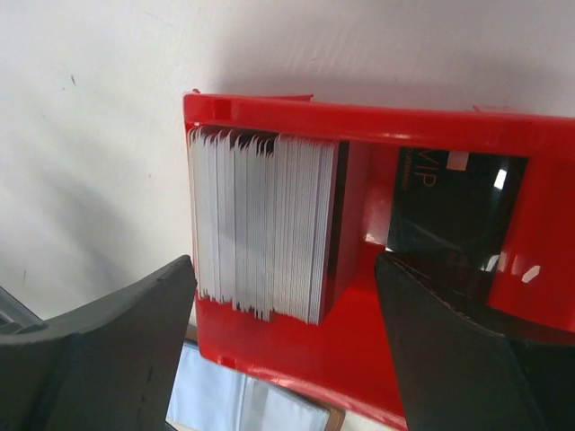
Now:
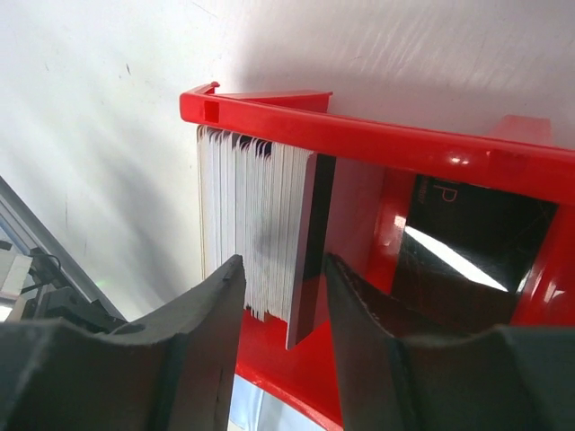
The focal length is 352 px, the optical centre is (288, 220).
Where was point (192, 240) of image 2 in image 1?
[155, 251]
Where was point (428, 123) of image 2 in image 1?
hidden
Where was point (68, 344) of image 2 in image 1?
on the gripper
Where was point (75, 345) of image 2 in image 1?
on the gripper
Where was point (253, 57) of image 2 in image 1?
[212, 63]
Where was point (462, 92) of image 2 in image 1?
[408, 84]
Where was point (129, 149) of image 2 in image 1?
[77, 164]
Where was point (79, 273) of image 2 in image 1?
[17, 308]
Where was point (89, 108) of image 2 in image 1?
[25, 124]
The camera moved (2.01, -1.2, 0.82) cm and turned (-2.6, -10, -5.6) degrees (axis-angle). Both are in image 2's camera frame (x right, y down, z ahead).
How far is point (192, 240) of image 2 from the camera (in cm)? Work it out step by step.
In image 1: (155, 251)
Lens distortion: small
Corrected for the turn = (155, 251) rotated by (2.6, 10, 5.6) degrees = (220, 224)
Parallax in x = 220 − 192 = 28 px
Pixels from centre = 220 − 288 = -68 px
Depth = (focal length × move right − pixels from centre × move ahead) / parallax = (352 × 2.01 − (-68) × 0.82) / 28 = (707.52 − (-55.76)) / 28 = 763.28 / 28 = 27.3 cm
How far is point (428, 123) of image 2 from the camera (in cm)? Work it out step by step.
In image 1: hidden, so can't triangulate
Depth ≈ 15.3 cm
